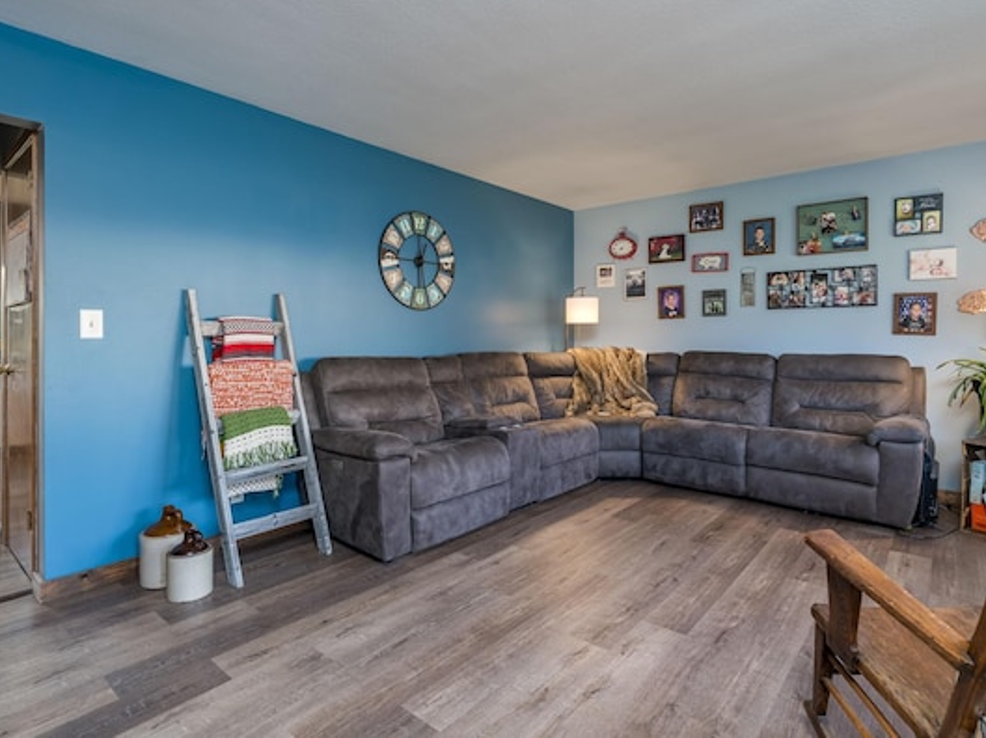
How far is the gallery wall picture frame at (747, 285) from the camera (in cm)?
453.5
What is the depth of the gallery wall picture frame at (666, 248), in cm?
496.5
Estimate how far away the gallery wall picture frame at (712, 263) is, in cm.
471.9
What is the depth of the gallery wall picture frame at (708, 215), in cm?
472.3
